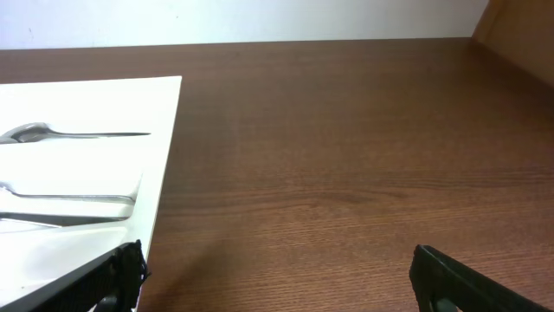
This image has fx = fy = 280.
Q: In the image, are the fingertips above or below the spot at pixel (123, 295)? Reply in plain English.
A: The fingertips appear above the spot at pixel (123, 295) in the image.
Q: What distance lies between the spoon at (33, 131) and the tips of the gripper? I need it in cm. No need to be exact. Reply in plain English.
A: Looks like 40 centimetres.
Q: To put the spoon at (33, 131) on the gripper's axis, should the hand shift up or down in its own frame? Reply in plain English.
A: The gripper should go down.
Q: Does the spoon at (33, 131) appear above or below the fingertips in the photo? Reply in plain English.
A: In the photo, the spoon at (33, 131) is above the fingertips.
